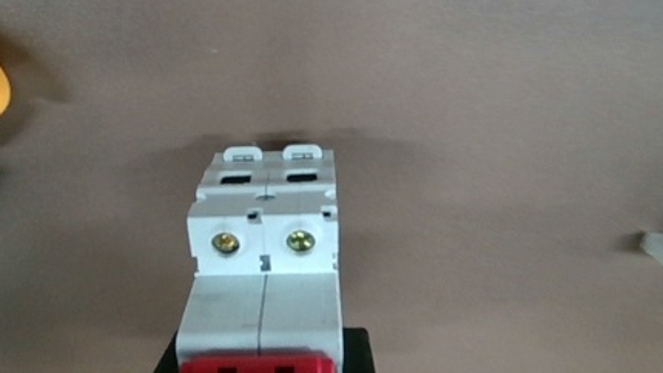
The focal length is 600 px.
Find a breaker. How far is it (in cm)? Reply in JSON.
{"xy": [259, 344], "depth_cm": 12.7}
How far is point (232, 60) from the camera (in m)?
0.188
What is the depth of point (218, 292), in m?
0.139
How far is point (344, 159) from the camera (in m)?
0.197
